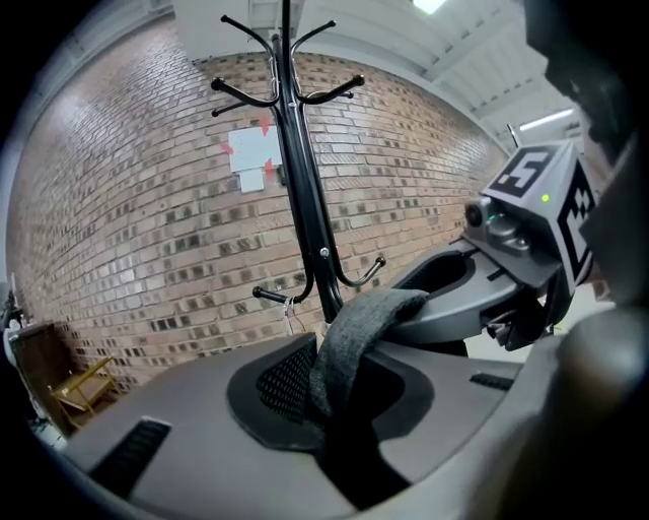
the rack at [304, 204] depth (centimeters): 20.5
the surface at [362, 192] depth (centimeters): 65.9
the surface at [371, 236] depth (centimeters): 68.0
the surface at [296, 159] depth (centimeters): 19.9
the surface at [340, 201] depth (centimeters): 63.0
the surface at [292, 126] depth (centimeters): 19.2
